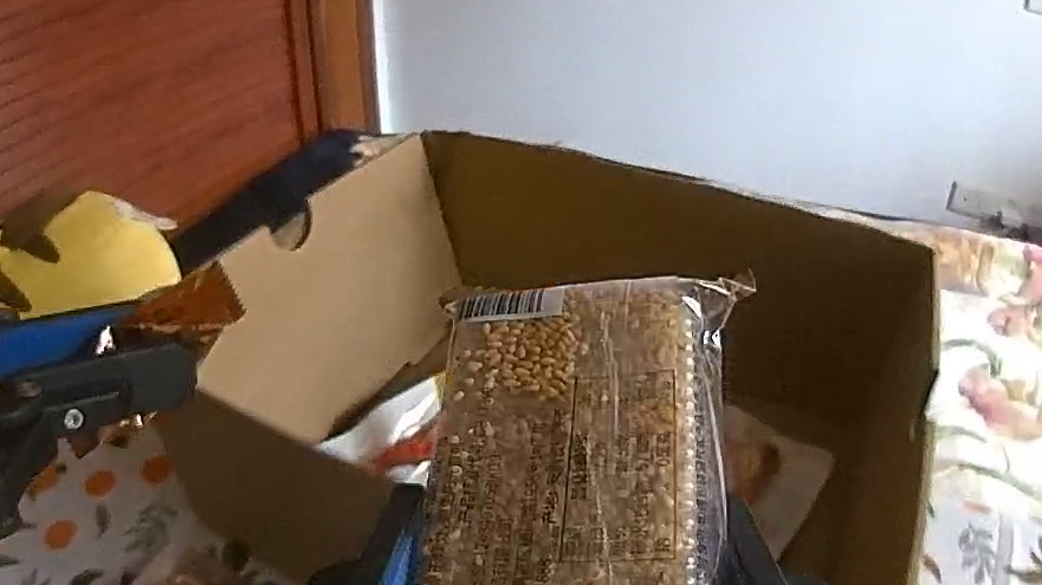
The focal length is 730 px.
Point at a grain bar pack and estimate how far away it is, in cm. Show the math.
Location: (587, 480)
Edges: (427, 518), (724, 534)
Span in the image = √((724 − 427)² + (534 − 518)²) = 297 px
Real span ≈ 4.4 cm
Depth = focal length × real span ÷ span in the image = 730 × 4.4 ÷ 297 = 10.8 cm
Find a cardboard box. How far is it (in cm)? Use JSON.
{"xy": [823, 291], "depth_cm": 36.3}
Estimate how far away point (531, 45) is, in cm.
203.6
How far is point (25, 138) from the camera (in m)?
0.670
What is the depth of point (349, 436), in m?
0.361
